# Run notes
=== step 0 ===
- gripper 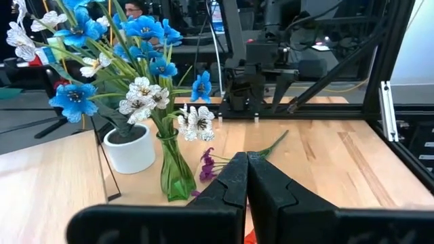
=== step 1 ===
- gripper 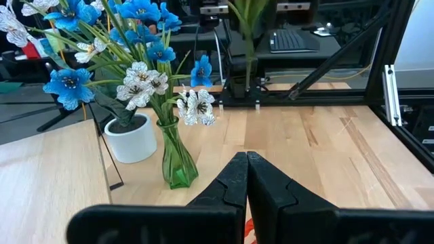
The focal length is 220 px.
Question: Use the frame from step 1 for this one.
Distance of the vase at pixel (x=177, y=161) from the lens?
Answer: roughly 40.4 cm

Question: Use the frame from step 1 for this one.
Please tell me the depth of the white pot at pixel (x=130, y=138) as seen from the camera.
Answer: roughly 44.8 cm

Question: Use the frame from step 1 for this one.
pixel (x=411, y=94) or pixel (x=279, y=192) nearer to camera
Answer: pixel (x=279, y=192)

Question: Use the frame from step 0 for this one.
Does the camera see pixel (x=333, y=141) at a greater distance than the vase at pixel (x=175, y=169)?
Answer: yes

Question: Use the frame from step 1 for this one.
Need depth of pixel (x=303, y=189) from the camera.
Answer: roughly 6.8 cm

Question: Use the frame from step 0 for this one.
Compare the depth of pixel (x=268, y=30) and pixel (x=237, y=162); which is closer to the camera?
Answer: pixel (x=237, y=162)

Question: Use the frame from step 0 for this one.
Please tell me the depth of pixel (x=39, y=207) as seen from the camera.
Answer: roughly 21.4 cm

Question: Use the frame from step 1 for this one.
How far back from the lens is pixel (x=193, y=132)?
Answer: roughly 56.8 cm

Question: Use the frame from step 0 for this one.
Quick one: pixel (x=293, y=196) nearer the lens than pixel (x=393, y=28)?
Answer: yes

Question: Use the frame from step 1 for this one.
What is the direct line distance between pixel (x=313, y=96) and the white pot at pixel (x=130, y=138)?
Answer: roughly 51.1 cm

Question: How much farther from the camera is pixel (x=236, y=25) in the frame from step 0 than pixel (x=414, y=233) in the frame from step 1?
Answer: 55.0 cm

